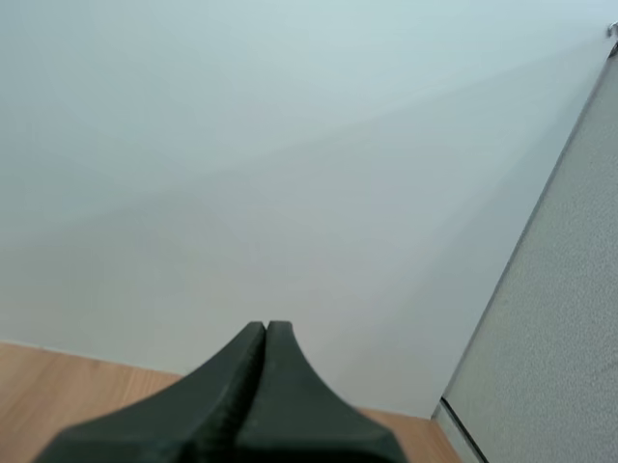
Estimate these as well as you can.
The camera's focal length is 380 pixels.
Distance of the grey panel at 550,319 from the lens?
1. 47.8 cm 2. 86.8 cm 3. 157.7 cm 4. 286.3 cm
1
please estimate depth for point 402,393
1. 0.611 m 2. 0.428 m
1
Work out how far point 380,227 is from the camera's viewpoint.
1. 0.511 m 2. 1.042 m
1
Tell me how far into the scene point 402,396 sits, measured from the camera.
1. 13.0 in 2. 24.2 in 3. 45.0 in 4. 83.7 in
2
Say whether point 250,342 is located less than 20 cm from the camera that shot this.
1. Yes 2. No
1
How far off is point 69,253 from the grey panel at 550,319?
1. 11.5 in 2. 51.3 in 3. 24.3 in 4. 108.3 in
3
